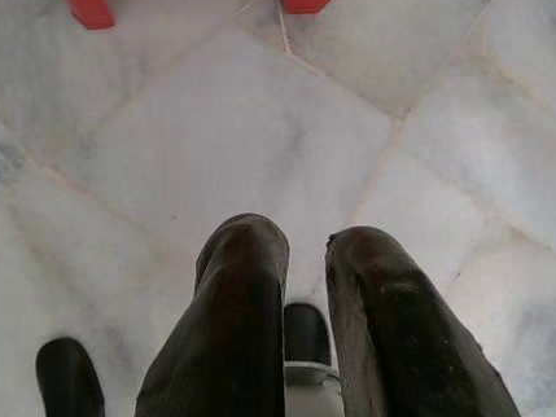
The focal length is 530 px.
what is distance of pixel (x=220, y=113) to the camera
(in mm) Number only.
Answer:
670
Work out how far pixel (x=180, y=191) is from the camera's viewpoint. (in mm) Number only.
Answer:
663
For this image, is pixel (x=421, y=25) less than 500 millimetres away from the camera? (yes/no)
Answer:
no
